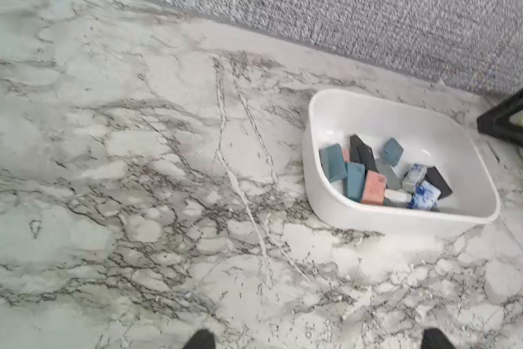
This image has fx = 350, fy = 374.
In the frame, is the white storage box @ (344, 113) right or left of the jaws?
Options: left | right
right
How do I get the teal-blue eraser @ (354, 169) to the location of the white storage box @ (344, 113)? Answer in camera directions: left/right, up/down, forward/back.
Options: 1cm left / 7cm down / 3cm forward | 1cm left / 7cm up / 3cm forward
1cm left / 7cm up / 3cm forward
